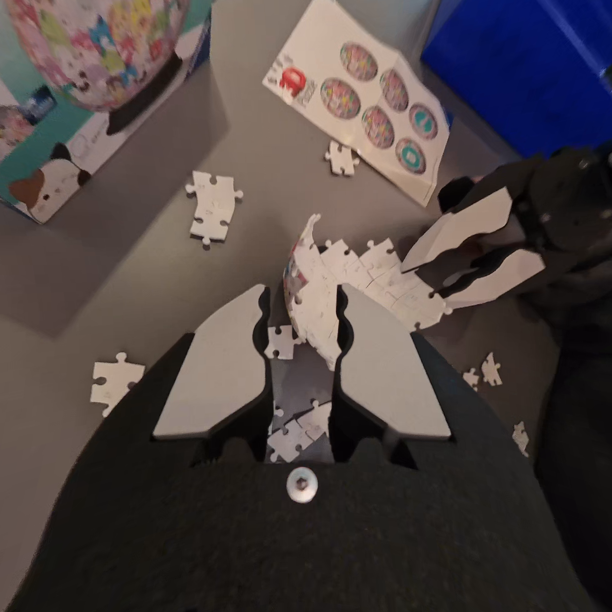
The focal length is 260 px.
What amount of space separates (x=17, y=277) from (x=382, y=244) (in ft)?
0.859

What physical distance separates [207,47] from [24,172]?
17.4 cm

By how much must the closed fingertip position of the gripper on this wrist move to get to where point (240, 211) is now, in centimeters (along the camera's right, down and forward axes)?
(-5.4, -7.0, 7.2)

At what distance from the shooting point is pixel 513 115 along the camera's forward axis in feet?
1.101

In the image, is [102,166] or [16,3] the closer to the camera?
[16,3]

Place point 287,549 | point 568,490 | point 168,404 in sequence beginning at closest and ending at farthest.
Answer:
point 287,549 → point 168,404 → point 568,490

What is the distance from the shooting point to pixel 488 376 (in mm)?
304

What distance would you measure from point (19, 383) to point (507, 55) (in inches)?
20.72

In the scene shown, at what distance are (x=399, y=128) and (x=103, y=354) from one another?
0.358m

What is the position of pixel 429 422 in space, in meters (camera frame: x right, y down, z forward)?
(0.031, 0.029, 0.064)

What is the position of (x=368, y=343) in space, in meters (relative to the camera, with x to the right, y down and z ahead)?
(0.021, 0.013, 0.088)

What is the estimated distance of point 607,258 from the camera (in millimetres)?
263

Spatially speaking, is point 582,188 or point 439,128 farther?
point 439,128

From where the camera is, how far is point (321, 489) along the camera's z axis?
49 mm

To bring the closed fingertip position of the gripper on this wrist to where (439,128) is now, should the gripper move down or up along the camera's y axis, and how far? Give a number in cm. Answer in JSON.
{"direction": "up", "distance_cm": 21.1}

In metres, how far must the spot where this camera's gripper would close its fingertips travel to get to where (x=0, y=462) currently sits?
0.200

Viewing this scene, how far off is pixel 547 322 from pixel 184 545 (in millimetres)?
485

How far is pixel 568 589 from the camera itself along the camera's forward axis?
4.1 cm

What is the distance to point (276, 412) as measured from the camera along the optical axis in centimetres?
20.6

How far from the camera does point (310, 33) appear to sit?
26.1 cm

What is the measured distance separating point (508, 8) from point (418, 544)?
1.412 feet

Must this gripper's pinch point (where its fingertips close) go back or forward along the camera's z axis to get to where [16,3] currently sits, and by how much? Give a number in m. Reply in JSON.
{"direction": "back", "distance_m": 0.050}

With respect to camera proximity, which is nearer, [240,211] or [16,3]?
[16,3]

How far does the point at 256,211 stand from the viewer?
221 millimetres

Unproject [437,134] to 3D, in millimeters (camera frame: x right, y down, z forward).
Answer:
(163, -211, 317)

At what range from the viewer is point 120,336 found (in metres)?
0.175

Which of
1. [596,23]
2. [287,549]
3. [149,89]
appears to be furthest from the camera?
[596,23]
